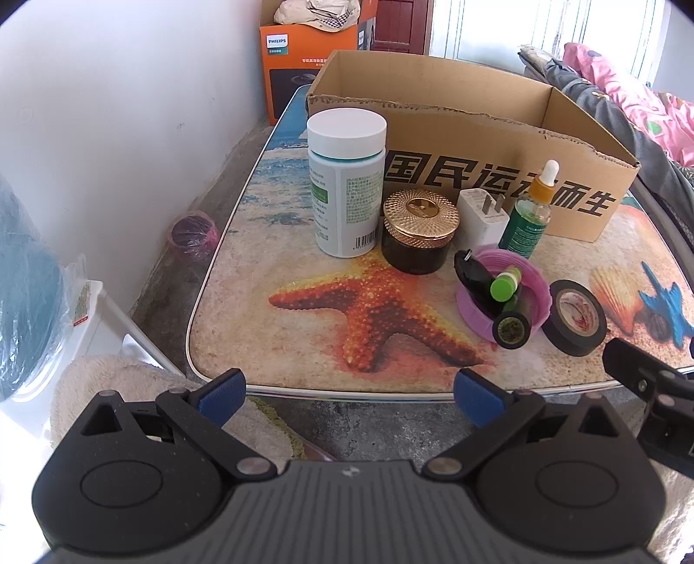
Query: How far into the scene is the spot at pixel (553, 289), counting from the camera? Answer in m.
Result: The spot at pixel (553, 289) lies at roughly 0.230 metres from the camera.
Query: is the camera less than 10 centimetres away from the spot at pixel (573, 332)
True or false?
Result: false
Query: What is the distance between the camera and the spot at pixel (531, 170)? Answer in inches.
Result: The spot at pixel (531, 170) sits 9.1 inches from the camera.
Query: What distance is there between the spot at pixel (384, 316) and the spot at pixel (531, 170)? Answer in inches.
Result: The Euclidean distance from the spot at pixel (384, 316) to the spot at pixel (531, 170) measures 7.1 inches.
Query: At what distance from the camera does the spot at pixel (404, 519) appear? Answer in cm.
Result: The spot at pixel (404, 519) sits 4.5 centimetres from the camera.
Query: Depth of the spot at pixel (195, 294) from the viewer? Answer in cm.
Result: Measured from the camera, the spot at pixel (195, 294) is 84.2 centimetres away.
